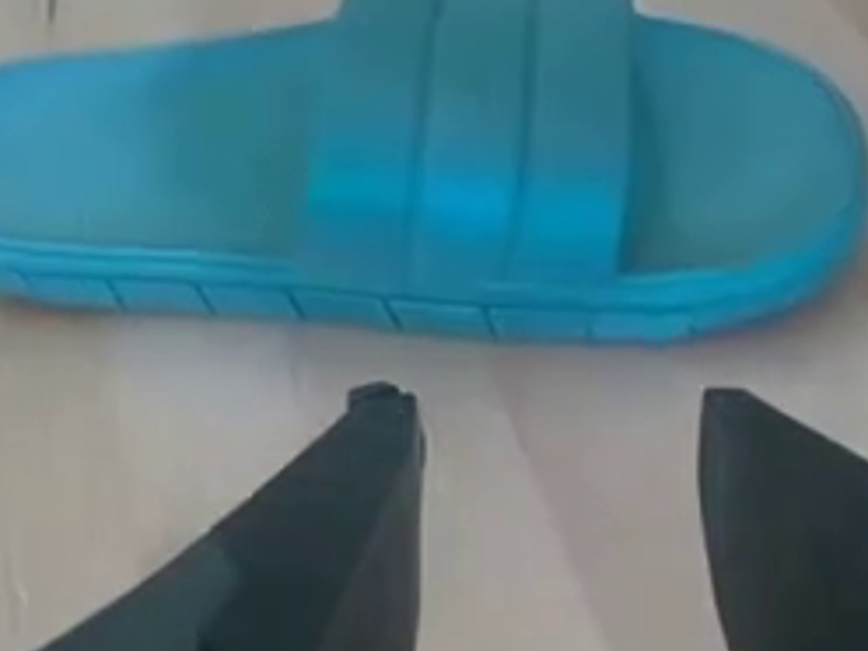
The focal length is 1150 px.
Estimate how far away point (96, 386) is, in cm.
30.4
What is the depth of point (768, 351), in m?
0.278
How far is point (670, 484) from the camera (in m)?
0.260
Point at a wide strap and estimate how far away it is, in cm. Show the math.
Pixel: (470, 103)
Opposite edges: (315, 104), (628, 139)
Size in the image = sqrt((628 - 315)**2 + (139 - 104)**2) = 315 px
Real size ~ 7.2 cm
Distance from the camera = focal length * real size / size in the image = 1150 * 7.2 / 315 = 26.3 cm
